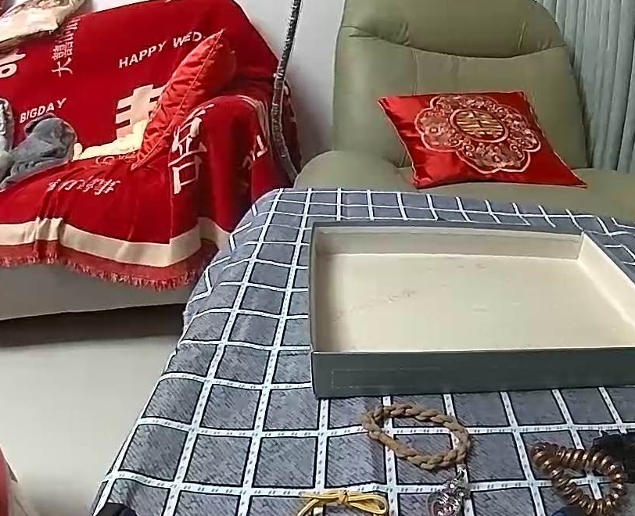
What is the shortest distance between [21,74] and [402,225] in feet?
5.486

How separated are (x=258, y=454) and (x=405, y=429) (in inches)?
3.44

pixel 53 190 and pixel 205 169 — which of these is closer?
pixel 205 169

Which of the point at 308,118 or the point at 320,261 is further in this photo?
the point at 308,118

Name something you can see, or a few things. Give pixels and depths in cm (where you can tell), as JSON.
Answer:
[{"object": "red-draped sofa", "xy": [95, 105], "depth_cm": 149.0}, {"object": "shallow grey tray", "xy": [493, 370], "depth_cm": 28.3}, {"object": "braided tan bracelet", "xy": [418, 441]}]

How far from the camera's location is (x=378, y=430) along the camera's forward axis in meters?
0.254

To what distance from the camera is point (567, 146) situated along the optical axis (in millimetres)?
1333

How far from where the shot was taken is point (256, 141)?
3.325 ft

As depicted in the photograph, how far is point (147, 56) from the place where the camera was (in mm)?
1486

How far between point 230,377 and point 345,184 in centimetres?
61.7

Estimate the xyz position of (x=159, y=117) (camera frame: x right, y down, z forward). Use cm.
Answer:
(-39.8, -37.4, 116.2)

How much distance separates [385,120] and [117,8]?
1.065 metres

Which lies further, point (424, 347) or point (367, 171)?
point (367, 171)

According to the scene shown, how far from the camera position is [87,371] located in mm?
1184

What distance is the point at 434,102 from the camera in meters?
1.191

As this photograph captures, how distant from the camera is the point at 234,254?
1.578 feet

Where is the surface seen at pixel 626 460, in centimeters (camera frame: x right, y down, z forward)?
(18.1, 10.9, 22.0)

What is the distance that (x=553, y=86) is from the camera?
1327 mm
